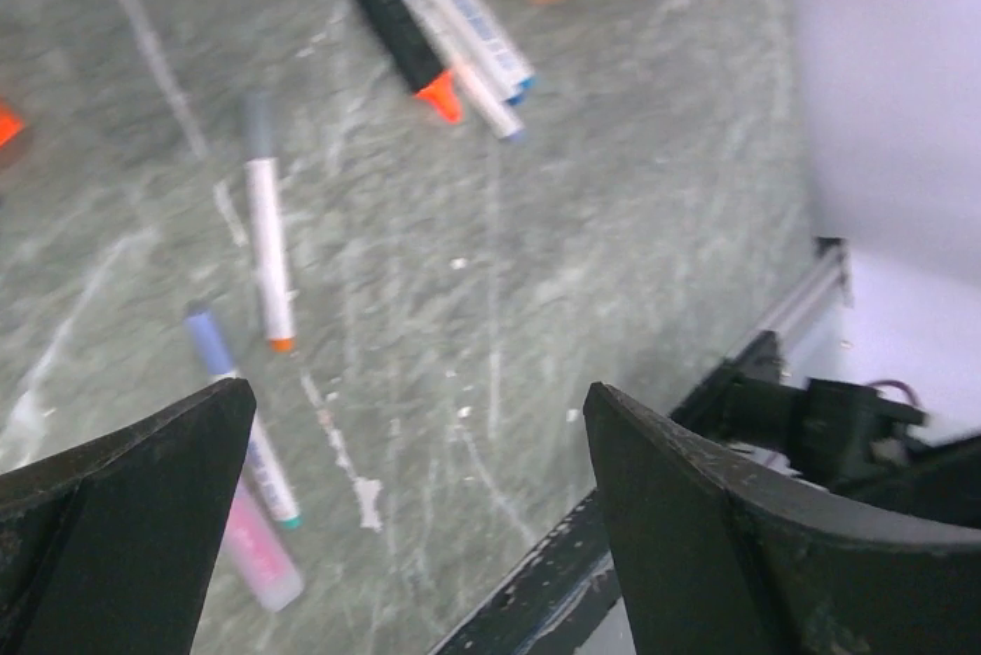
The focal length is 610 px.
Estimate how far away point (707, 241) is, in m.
0.54
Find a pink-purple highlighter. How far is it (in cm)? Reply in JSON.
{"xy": [255, 549], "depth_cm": 29.7}
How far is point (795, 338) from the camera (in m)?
0.67
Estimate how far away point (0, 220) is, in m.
0.23
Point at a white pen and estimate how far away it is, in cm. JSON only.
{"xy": [258, 129], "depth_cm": 28.7}
